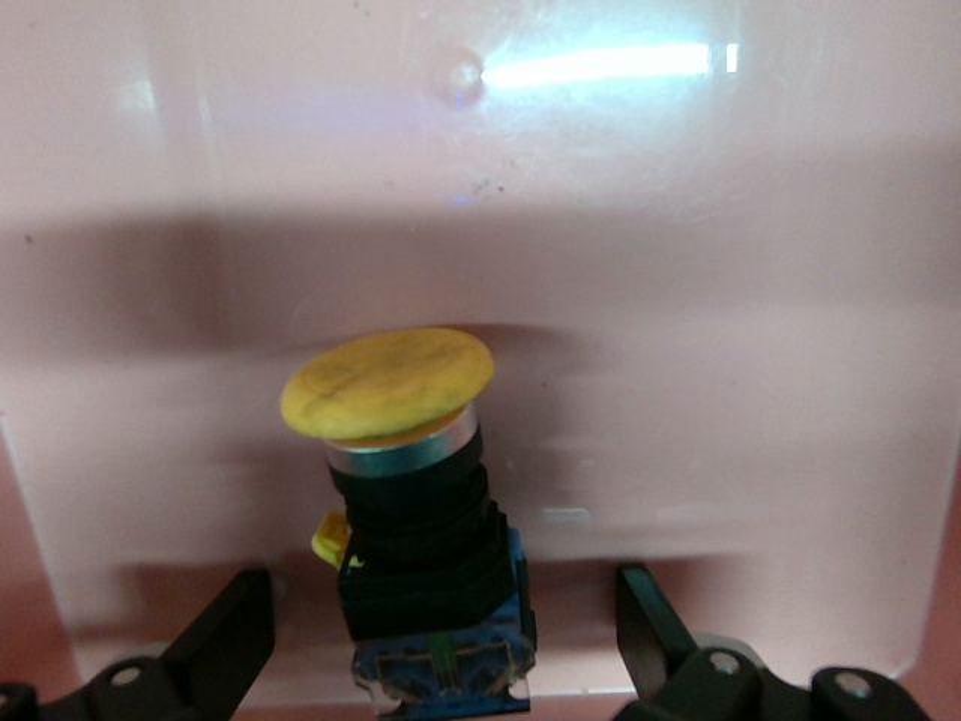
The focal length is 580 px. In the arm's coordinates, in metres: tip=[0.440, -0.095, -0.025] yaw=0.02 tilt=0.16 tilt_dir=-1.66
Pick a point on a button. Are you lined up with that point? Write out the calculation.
Button: at (412, 511)
Where the gripper would land: (445, 574)
Error right in the picture ≈ -0.002 m
Error up in the picture ≈ 0.046 m
Picture right, in the arm's axes = (cos(yaw), sin(yaw)) = (cos(0.02), sin(0.02)) = (1.000, 0.020)
Picture up, in the arm's axes = (-sin(yaw), cos(yaw)) = (-0.020, 1.000)
Move = error right × picture right + error up × picture up = -0.002 × (1.000, 0.020) + 0.046 × (-0.020, 1.000) = (-0.003, 0.046) m
New position = tip + move = (0.440, -0.095) + (-0.003, 0.046) = (0.437, -0.049) m
Distance to move = √((-0.003)² + 0.046²) = 0.046 m
Lined up (within 0.02 m)? 0.046 ≥ 0.02, so no
